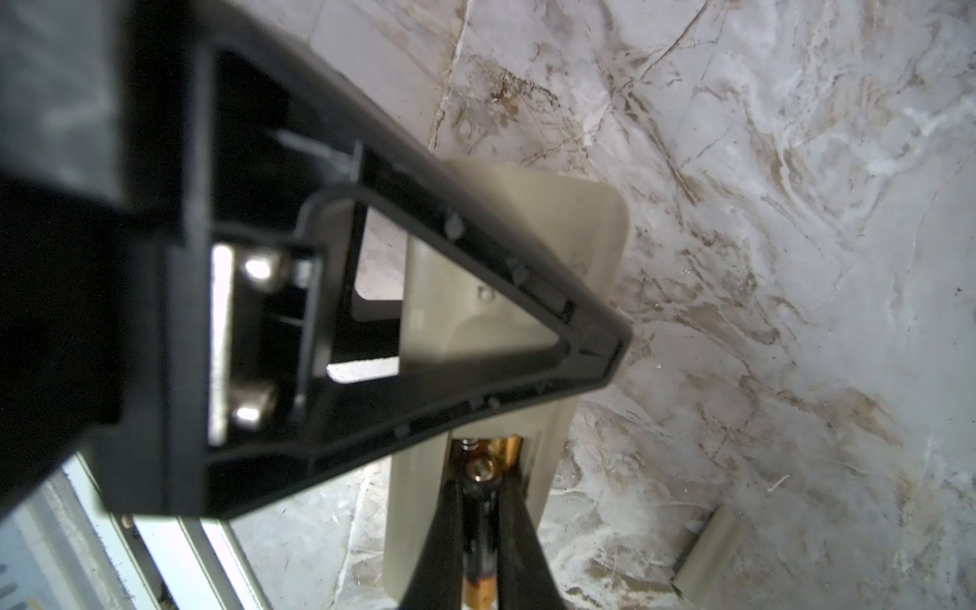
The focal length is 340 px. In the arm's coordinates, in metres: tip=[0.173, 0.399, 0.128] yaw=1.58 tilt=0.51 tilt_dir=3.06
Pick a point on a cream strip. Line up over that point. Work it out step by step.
Cream strip: at (707, 550)
Spot straight below the gripper: (476, 497)
Error right in the picture ~ 0.150 m
Error up in the picture ~ -0.090 m
Picture right, in the arm's axes = (cos(yaw), sin(yaw)) = (cos(1.58), sin(1.58)) = (-0.009, 1.000)
Picture up, in the arm's axes = (-sin(yaw), cos(yaw)) = (-1.000, -0.009)
Move = error right * picture right + error up * picture up = 0.150 * (-0.009, 1.000) + (-0.090) * (-1.000, -0.009) = (0.089, 0.151) m
Goal = tip + move = (0.173, 0.399) + (0.089, 0.151) = (0.262, 0.550) m
Length of the move = sqrt(0.089**2 + 0.151**2) = 0.175 m
Lined up before the move (within 0.02 m)? 0.175 >= 0.02, so no
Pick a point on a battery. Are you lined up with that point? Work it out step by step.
Battery: at (479, 583)
Spot straight below the gripper: (476, 497)
Error right in the picture ~ 0.000 m
Error up in the picture ~ -0.017 m
Picture right, in the arm's axes = (cos(yaw), sin(yaw)) = (cos(1.58), sin(1.58)) = (-0.009, 1.000)
Picture up, in the arm's axes = (-sin(yaw), cos(yaw)) = (-1.000, -0.009)
Move = error right * picture right + error up * picture up = 0.000 * (-0.009, 1.000) + (-0.017) * (-1.000, -0.009) = (0.017, 0.000) m
Goal = tip + move = (0.173, 0.399) + (0.017, 0.000) = (0.190, 0.399) m
Length of the move = sqrt(0.017**2 + 0.000**2) = 0.017 m
Lined up (within 0.02 m)? 0.017 < 0.02, so yes
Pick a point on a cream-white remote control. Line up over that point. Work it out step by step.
Cream-white remote control: at (560, 222)
Spot straight below the gripper: (476, 497)
Error right in the picture ~ 0.015 m
Error up in the picture ~ 0.064 m
Picture right, in the arm's axes = (cos(yaw), sin(yaw)) = (cos(1.58), sin(1.58)) = (-0.009, 1.000)
Picture up, in the arm's axes = (-sin(yaw), cos(yaw)) = (-1.000, -0.009)
Move = error right * picture right + error up * picture up = 0.015 * (-0.009, 1.000) + 0.064 * (-1.000, -0.009) = (-0.064, 0.014) m
Goal = tip + move = (0.173, 0.399) + (-0.064, 0.014) = (0.109, 0.413) m
Length of the move = sqrt((-0.064)**2 + 0.014**2) = 0.066 m
Lined up before the move (within 0.02 m)? 0.066 >= 0.02, so no
